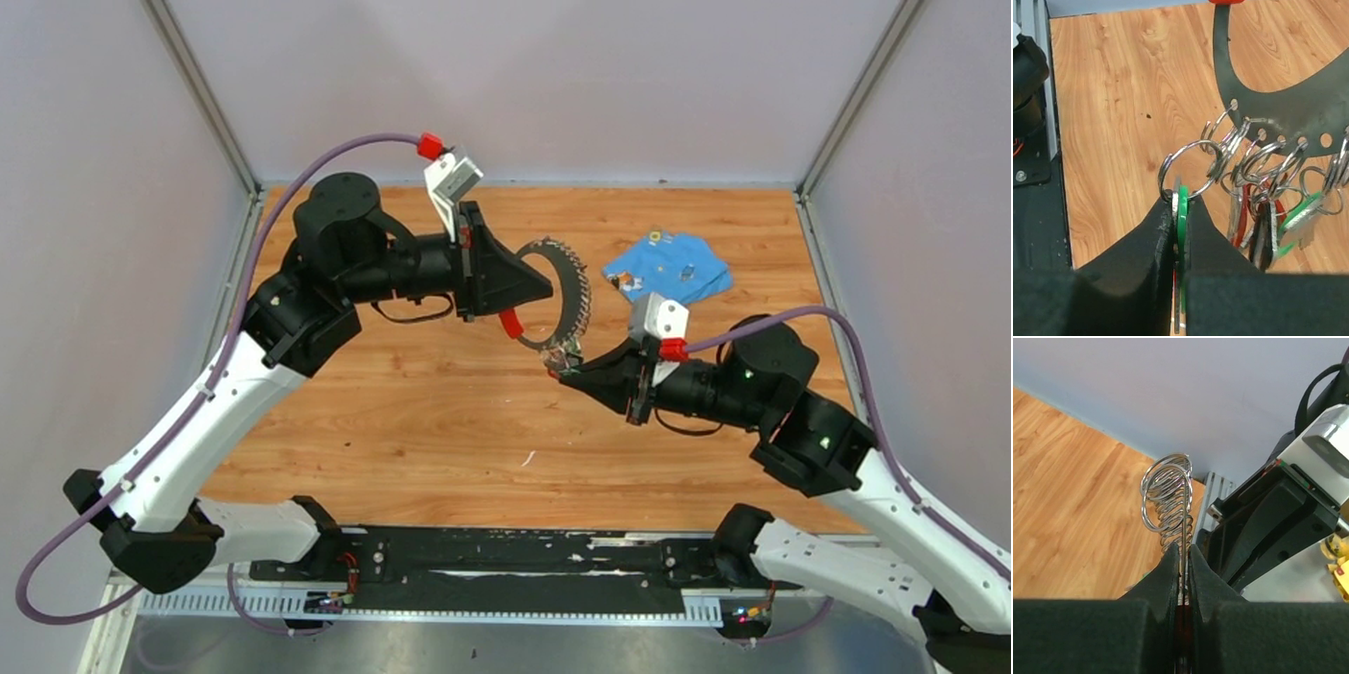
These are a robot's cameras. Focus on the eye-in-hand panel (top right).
### please estimate depth for pixel (1298, 41)
~72.2 cm

### What depth would a depth sensor at the camera report for pixel (1125, 36)?
~71.3 cm

### Tell me if pixel (1109, 146) is beyond 36 cm from the camera.
yes

### Report the depth value at pixel (1120, 217).
~52.3 cm

